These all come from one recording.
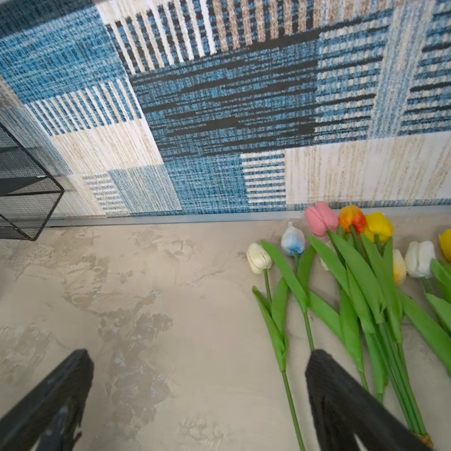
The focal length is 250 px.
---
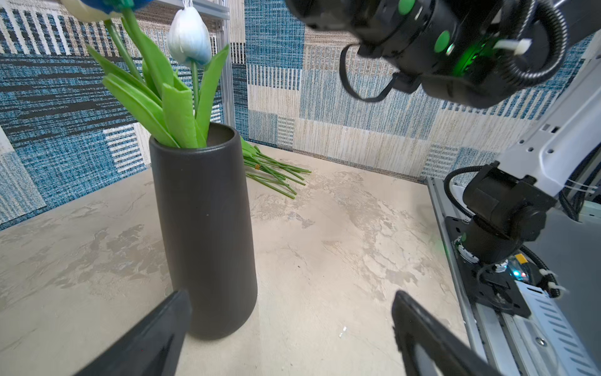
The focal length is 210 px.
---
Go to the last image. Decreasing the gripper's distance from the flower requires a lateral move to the left.
